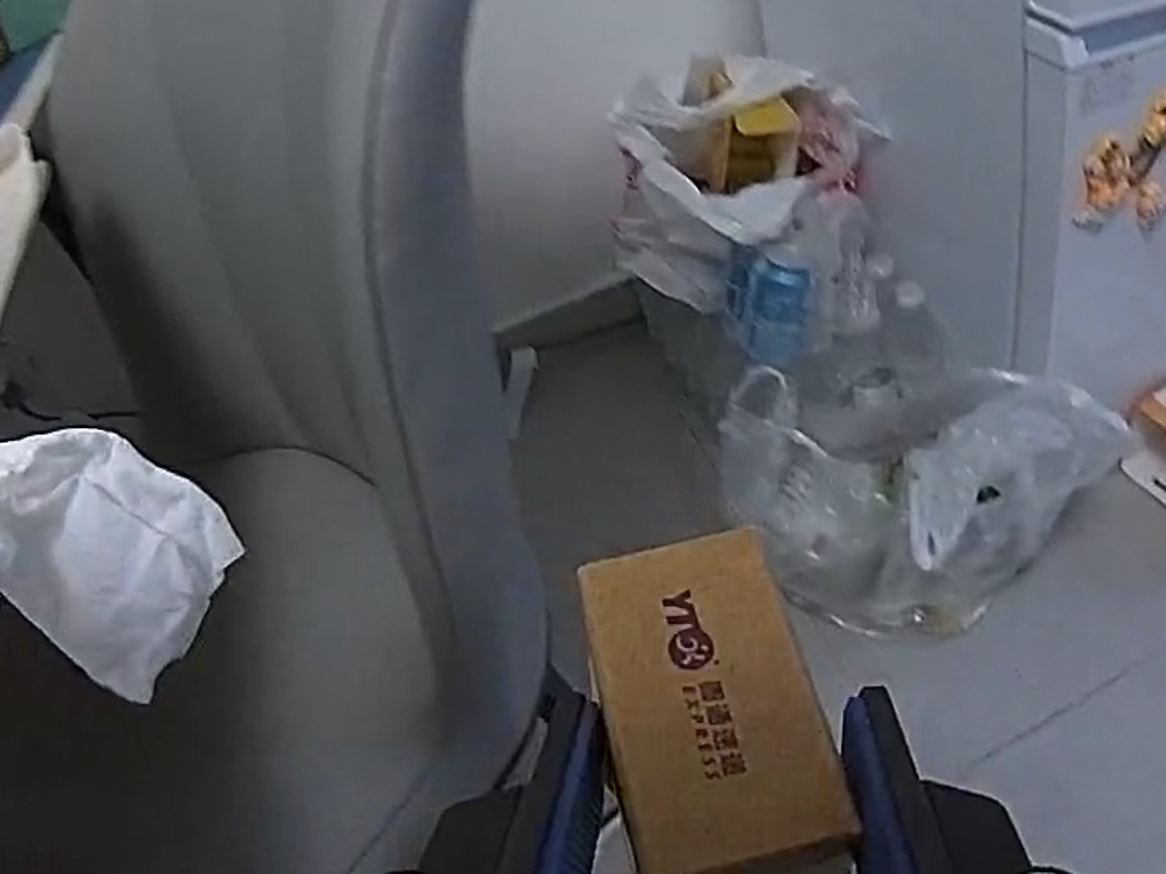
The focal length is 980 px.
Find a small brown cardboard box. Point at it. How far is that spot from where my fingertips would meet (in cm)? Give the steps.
Where the fingertips would meet: pixel (722, 734), depth ≈ 12.9 cm
Small brown cardboard box: pixel (717, 728), depth ≈ 11.3 cm
Forward = object depth - fingertip depth = 11.3 - 12.9 = -1.6 cm
Right of the fingertips ≈ -0.1 cm
Down from the fingertips ≈ -0.5 cm
Straight-line distance = sqrt(forward^2 + right^2 + down^2) = sqrt((-1.6)^2 + (-0.1)^2 + (-0.5)^2) = 1.7 cm
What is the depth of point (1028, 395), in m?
0.839
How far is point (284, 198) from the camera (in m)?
0.550
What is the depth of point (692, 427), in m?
1.271
